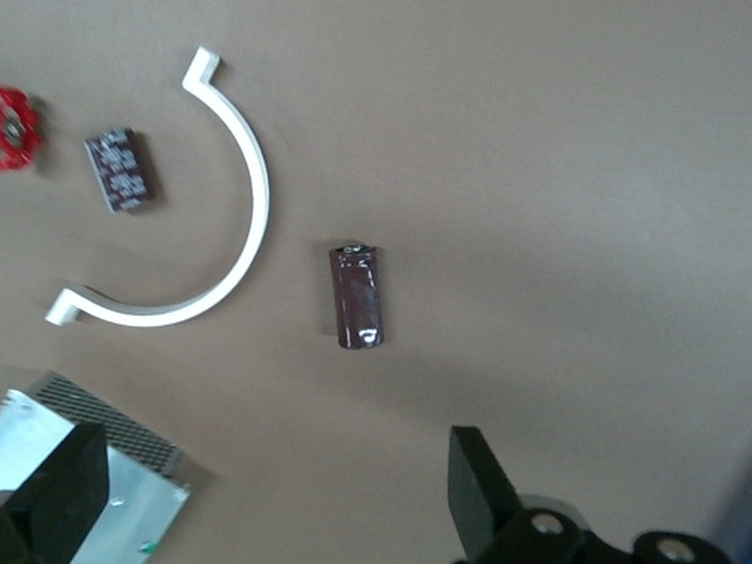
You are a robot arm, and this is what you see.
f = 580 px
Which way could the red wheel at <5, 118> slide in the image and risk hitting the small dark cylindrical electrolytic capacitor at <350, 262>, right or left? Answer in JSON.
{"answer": "right"}
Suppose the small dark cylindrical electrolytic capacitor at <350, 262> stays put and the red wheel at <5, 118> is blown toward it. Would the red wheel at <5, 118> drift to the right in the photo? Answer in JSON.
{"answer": "yes"}
